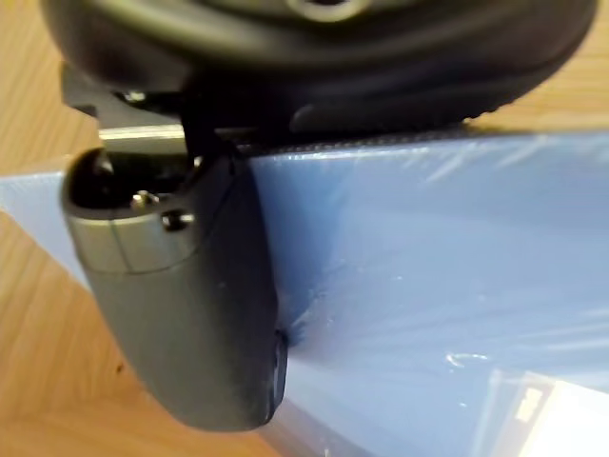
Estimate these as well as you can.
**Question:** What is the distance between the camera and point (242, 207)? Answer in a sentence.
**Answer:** Seen from the camera, point (242, 207) lies at a depth of 64 mm.

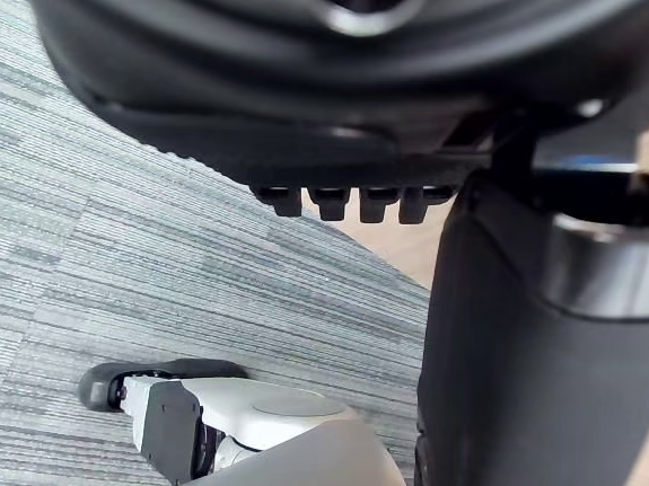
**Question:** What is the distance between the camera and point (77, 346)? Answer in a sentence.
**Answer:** Seen from the camera, point (77, 346) lies at a depth of 436 mm.

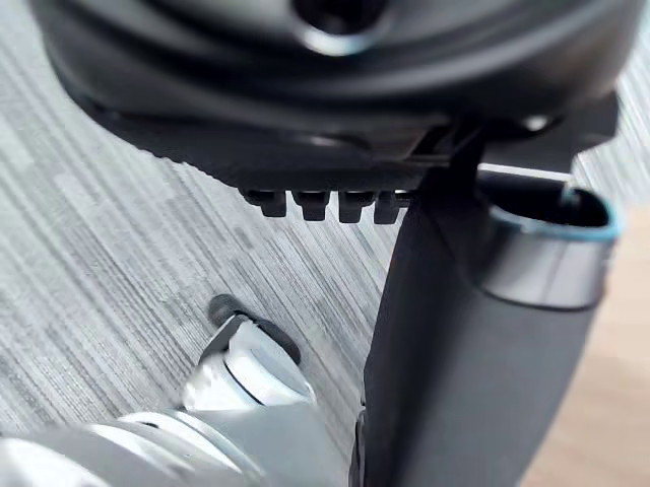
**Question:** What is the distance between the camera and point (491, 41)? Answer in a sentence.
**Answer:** Seen from the camera, point (491, 41) lies at a depth of 34 mm.

